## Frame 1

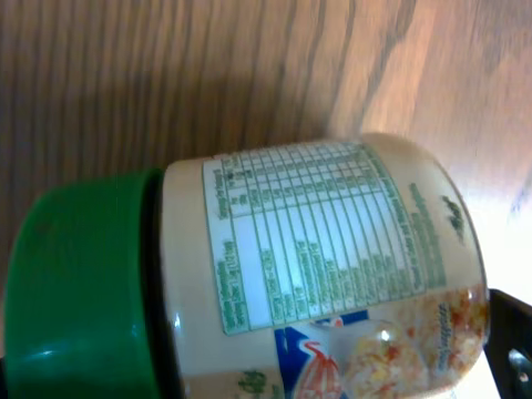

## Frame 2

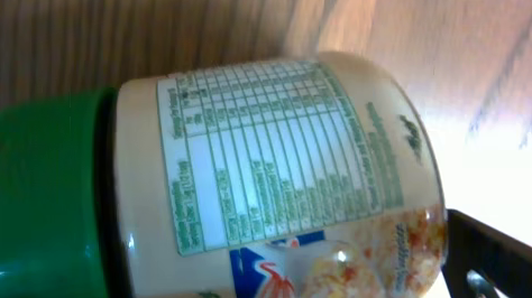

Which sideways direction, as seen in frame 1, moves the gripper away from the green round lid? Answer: Right.
